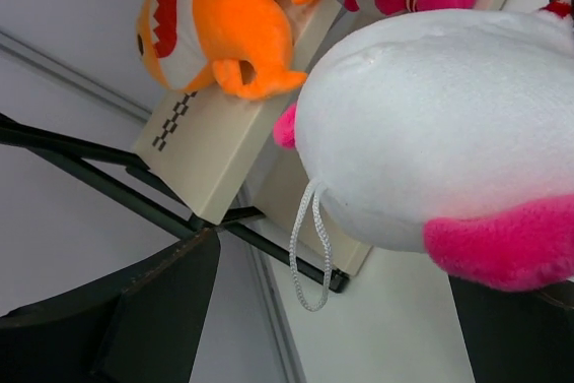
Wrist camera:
Please report the left/right offset of the orange toy at column 202, row 23 from the gripper. (Unit: centimeters) Reply in plain English.
Answer:
The horizontal offset in the image from the tool tip to the orange toy at column 202, row 23 is 11.3 cm left.
Find the left/right offset of the white-headed toy at column 456, row 135 relative to the tips of the gripper. (Unit: centimeters) Reply in plain English.
Answer:
The off-center distance of the white-headed toy at column 456, row 135 from the gripper centerline is 2.8 cm right.
How far should I advance the hand so its fingertips are level with the orange toy at column 202, row 23, in centimeters? Reply in plain English.
Answer:
In the gripper's forward direction, the gap from the tips to the orange toy at column 202, row 23 measures 24.9 cm.
